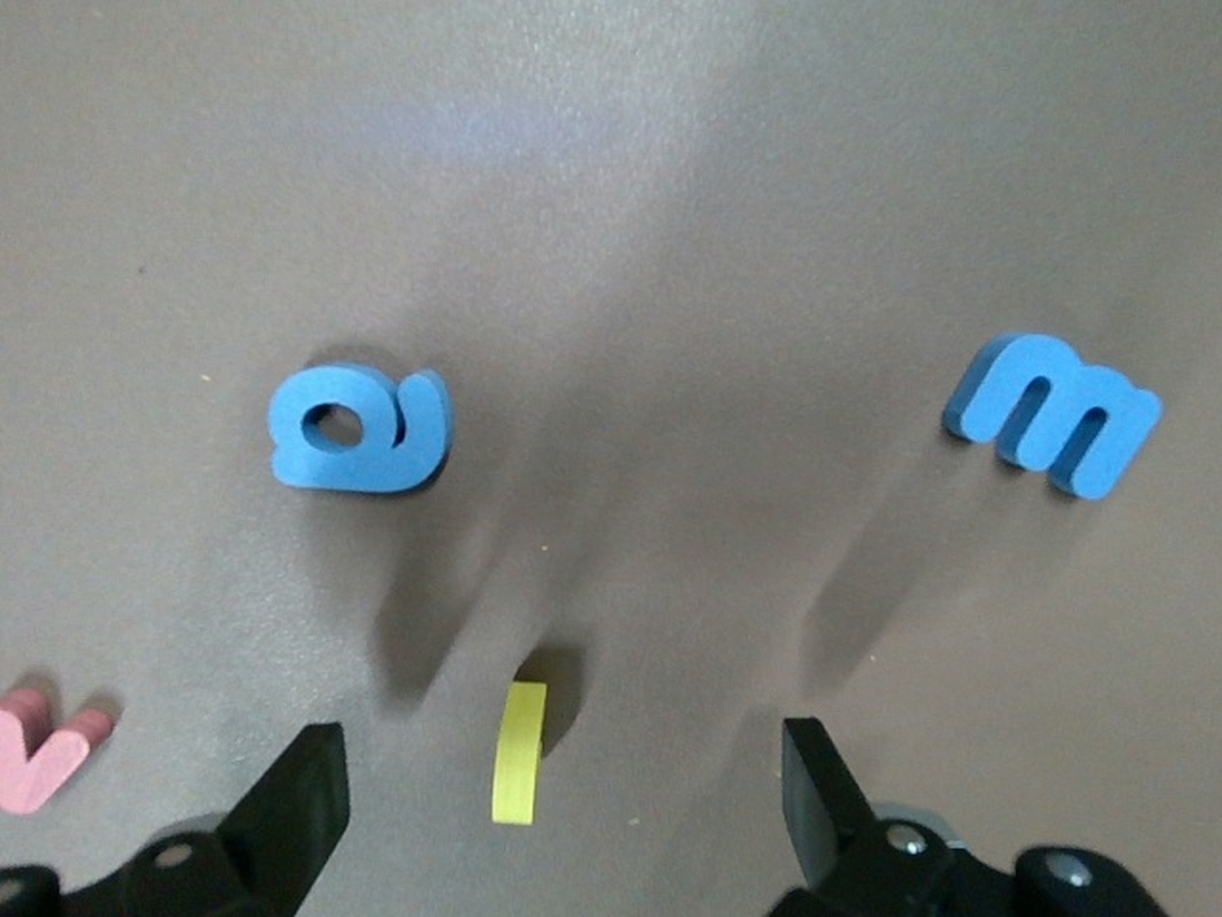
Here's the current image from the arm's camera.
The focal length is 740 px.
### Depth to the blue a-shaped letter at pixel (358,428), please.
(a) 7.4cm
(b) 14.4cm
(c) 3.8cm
(b) 14.4cm

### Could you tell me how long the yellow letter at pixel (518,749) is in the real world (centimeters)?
2.7cm

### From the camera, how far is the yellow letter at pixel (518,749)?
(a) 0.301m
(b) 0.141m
(b) 0.141m

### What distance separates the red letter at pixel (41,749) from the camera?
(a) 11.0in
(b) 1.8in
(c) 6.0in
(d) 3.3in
(c) 6.0in

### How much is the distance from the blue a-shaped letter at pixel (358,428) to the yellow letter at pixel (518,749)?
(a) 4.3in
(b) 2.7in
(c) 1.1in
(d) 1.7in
(b) 2.7in

